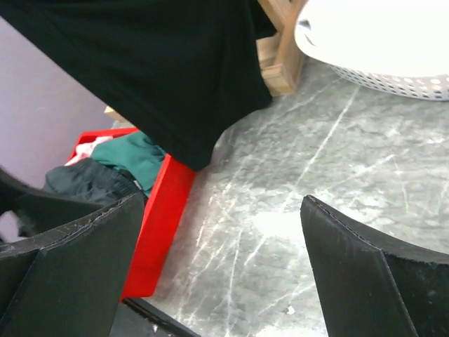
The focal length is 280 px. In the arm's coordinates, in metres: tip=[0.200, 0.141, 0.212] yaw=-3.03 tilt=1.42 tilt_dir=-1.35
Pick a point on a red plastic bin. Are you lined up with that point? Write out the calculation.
Red plastic bin: pixel (169, 196)
Going straight down, the gripper lands at: (347, 260)
Error right in the picture ≈ -0.243 m
Error up in the picture ≈ 0.120 m
Picture right, in the arm's axes = (cos(yaw), sin(yaw)) = (cos(-3.03), sin(-3.03)) = (-0.994, -0.111)
Picture up, in the arm's axes = (-sin(yaw), cos(yaw)) = (0.111, -0.994)
Move = error right * picture right + error up * picture up = -0.243 * (-0.994, -0.111) + 0.120 * (0.111, -0.994) = (0.255, -0.092) m
Goal = tip + move = (0.200, 0.141) + (0.255, -0.092) = (0.455, 0.049) m
Distance to move = sqrt(0.255^2 + (-0.092)^2) = 0.271 m
Lined up (within 0.02 m)? 0.271 >= 0.02, so no
